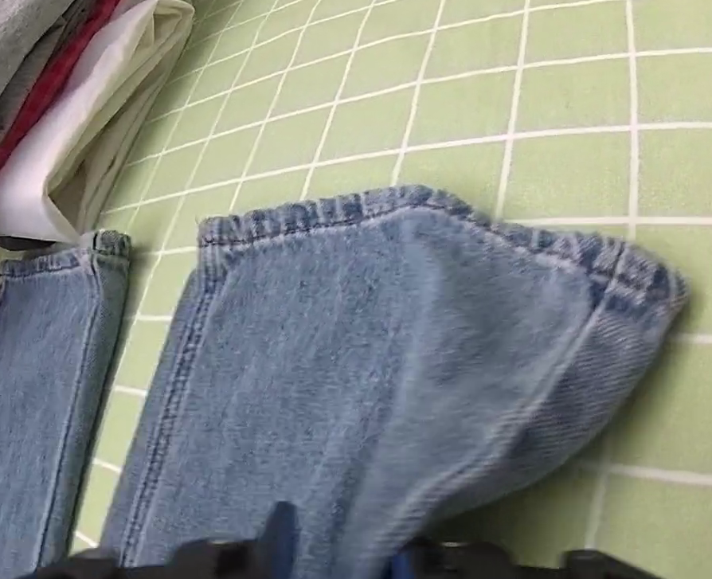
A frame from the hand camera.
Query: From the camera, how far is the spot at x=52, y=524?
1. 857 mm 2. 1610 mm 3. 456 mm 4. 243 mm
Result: 4
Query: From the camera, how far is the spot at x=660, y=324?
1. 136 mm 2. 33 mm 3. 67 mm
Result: 1
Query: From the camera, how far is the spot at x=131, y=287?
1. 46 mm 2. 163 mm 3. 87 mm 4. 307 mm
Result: 4
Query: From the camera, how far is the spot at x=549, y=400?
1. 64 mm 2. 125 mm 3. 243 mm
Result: 2
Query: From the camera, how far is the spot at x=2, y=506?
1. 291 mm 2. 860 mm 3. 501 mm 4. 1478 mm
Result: 1
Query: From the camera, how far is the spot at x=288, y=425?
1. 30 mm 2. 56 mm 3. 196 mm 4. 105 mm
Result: 3
